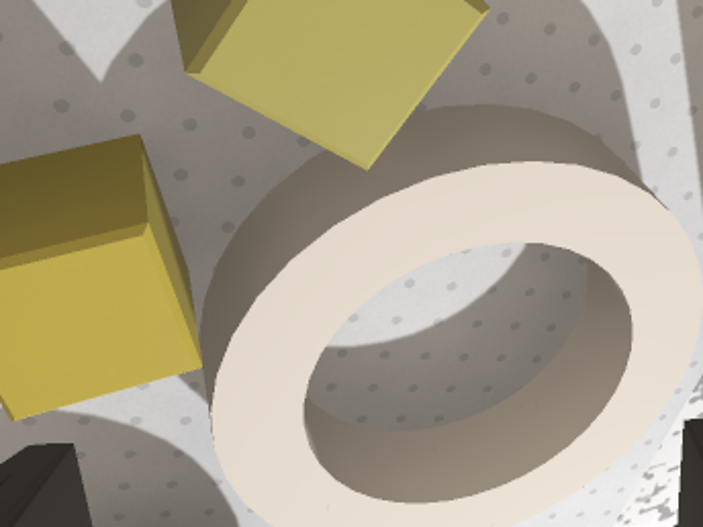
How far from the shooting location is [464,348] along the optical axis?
0.216m

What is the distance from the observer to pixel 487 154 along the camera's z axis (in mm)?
159

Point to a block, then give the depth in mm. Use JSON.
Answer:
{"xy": [319, 7], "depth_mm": 124}

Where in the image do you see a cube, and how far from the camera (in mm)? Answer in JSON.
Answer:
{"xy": [64, 276], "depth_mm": 141}

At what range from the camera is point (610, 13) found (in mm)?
170

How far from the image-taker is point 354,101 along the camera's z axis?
5.25 inches

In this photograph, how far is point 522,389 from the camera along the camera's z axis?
0.230 metres

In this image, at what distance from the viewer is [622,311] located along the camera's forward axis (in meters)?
0.194

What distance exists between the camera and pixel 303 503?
0.199 m
